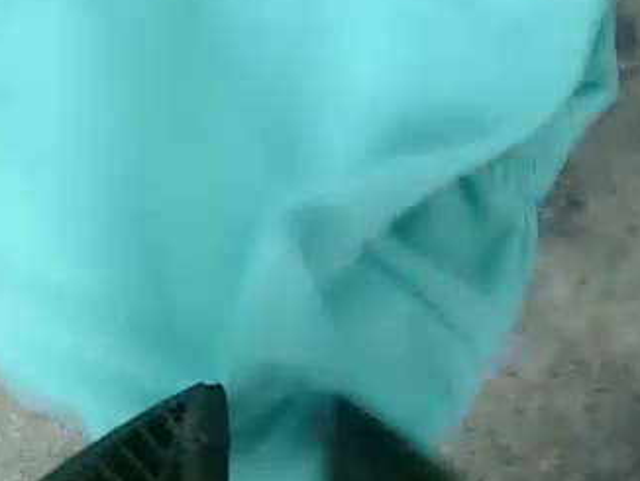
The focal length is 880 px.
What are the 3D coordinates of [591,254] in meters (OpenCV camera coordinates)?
(0.072, 0.004, 0.239)

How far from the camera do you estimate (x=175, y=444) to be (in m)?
0.116

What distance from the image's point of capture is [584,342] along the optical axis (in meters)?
0.247

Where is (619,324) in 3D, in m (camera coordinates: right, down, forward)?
(0.082, 0.023, 0.246)

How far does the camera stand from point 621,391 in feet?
0.829

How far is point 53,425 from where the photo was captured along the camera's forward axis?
0.804 ft

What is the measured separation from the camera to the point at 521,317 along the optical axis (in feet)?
0.799

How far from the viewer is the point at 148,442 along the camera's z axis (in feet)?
0.379

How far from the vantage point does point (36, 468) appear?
24.9 cm

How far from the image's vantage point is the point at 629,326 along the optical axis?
24.6 centimetres

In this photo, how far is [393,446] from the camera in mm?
119
